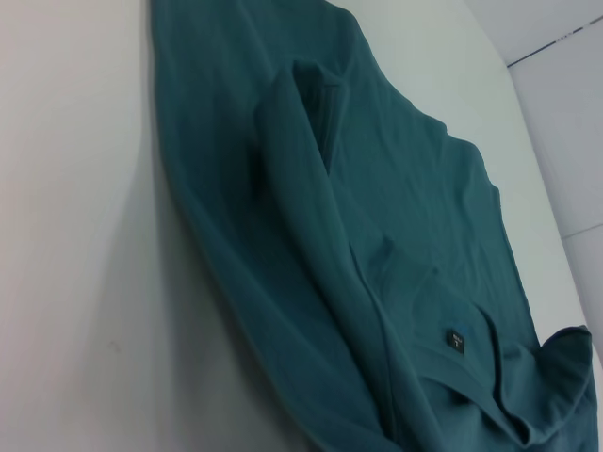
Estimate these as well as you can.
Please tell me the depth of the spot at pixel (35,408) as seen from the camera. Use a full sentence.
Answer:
Seen from the camera, the spot at pixel (35,408) lies at a depth of 6.7 in.
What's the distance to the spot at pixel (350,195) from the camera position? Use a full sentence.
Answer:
The camera sees the spot at pixel (350,195) at a depth of 15.2 in.
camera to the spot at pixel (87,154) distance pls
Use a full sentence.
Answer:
The photo places the spot at pixel (87,154) at a depth of 8.7 in.
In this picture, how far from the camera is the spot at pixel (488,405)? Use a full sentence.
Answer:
In this image, the depth of the spot at pixel (488,405) is roughly 16.0 in.
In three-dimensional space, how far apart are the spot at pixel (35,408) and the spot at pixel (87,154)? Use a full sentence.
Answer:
As the crow flies, the spot at pixel (35,408) to the spot at pixel (87,154) is 3.8 in.
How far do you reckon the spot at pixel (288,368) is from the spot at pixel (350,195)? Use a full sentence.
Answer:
Going straight from the spot at pixel (288,368) to the spot at pixel (350,195) covers 6.6 in.
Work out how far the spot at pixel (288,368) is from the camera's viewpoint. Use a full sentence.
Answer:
The camera sees the spot at pixel (288,368) at a depth of 9.7 in.
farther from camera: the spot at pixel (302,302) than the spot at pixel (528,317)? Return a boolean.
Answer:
False
